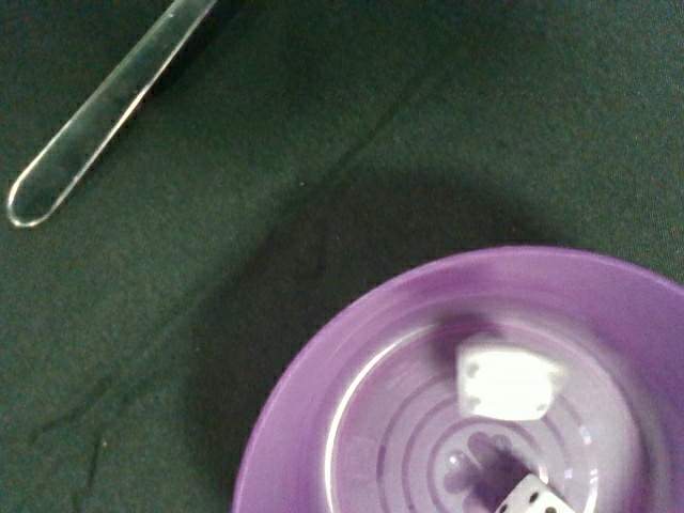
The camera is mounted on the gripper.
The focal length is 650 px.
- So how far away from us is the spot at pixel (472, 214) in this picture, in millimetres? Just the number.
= 176
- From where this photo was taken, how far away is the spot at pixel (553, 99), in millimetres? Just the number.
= 176
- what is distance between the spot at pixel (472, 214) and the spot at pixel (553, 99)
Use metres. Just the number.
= 0.037
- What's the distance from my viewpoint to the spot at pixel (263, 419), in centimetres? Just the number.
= 12.9
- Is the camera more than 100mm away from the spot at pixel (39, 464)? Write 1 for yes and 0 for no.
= 1
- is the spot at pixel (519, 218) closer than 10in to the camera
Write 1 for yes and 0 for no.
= 1
